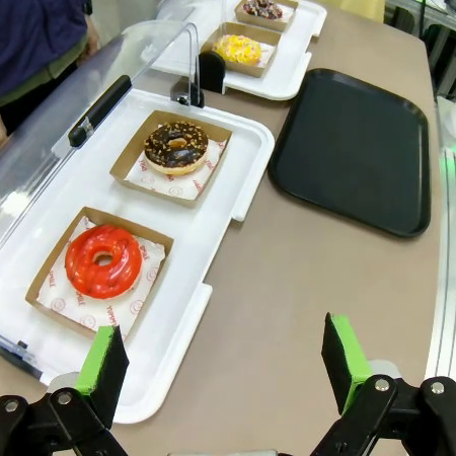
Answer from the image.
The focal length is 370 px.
I'd like to know which is nearer the camera: the black tray located at x=350, y=156 or the red-glazed donut.
the red-glazed donut
how wide the red-glazed donut is?
around 9.0 centimetres
quick check: the shallow brown cardboard holder located at x=97, y=217 or the white tray located at x=160, y=336 closer to cam?
the white tray
